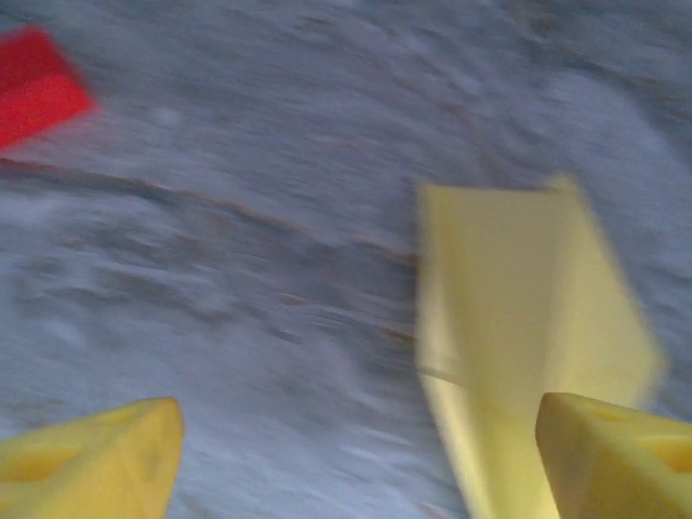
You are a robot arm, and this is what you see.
[request] Tell me the up/down offset of the red block located at (35, 87) relative to the end effector's line of sight in the wrist image. (Unit: millimeters) No need to be exact.
[reply] 61 up
[request] Which way is the paper plane located at (519, 324) from the fingertips, left or right, and how far? (Unit: millimeters) No need to be exact.
[reply] 82 right
[request] Does reaching the red block located at (35, 87) mean moving the hand left or right?
[reply] left
[request] Compute the distance along the gripper's forward axis from the finger tips to the red block located at (35, 87). (Unit: millimeters) No need to be exact. Leave out the unit.
[reply] 130
[request] Quick check: fingertips to the paper plane located at (519, 324), along the approach axis, how far? (Unit: millimeters) No need to be exact. Leave out the unit.
[reply] 109
